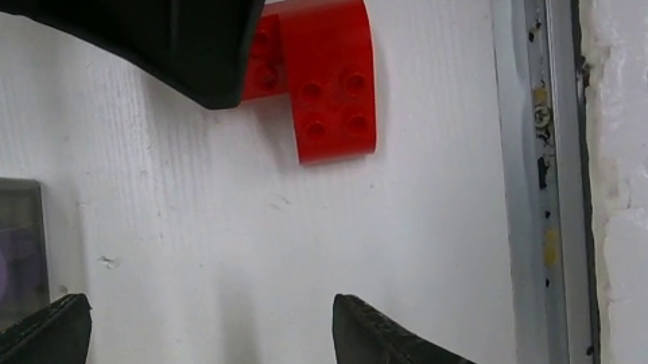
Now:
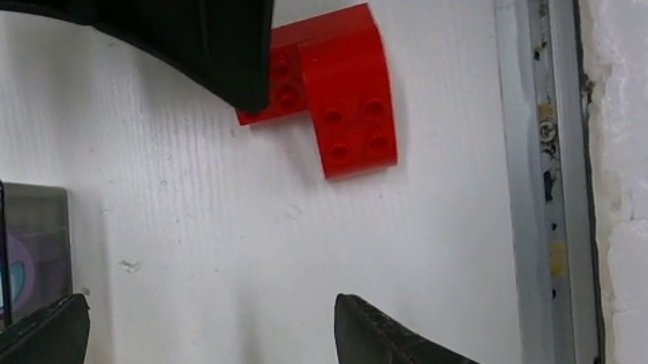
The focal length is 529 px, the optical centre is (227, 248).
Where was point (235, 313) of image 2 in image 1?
[220, 309]
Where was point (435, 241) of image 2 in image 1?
[428, 232]
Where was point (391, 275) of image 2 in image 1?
[383, 268]
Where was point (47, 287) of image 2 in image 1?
[22, 287]
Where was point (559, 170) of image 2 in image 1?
[554, 156]
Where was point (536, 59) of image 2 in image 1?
[531, 41]
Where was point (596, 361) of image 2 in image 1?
[589, 352]
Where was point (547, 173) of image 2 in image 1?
[541, 159]
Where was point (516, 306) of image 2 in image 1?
[511, 298]
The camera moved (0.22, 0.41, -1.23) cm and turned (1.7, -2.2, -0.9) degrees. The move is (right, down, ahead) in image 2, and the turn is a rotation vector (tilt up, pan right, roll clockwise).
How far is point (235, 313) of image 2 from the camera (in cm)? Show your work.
Match in image 1: (220, 309)
Lens distortion: small
Without the rotation = (220, 309) rotated by (-1.7, 2.2, 0.9) degrees = (239, 325)
Shift in y = 325 - 313 = 12 px
Pixels from centre = 325 - 248 = 77 px
Depth = (focal length · move down - pixels from centre · move ahead) / shift = (529 · 0.41 - 77 · (-1.23)) / 12 = (216.89 - (-94.71)) / 12 = 311.6 / 12 = 26.0 cm
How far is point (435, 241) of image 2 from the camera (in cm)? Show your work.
Match in image 1: (428, 232)
Lens distortion: small
Without the rotation = (428, 232) rotated by (-1.7, 2.2, 0.9) degrees = (452, 251)
Shift in x = 452 - 435 = 17 px
Pixels from centre = 452 - 227 = 225 px
Depth = (focal length · move right - pixels from centre · move ahead) / shift = (529 · 0.22 - 225 · (-1.23)) / 17 = (116.38 - (-276.75)) / 17 = 393.13 / 17 = 23.1 cm
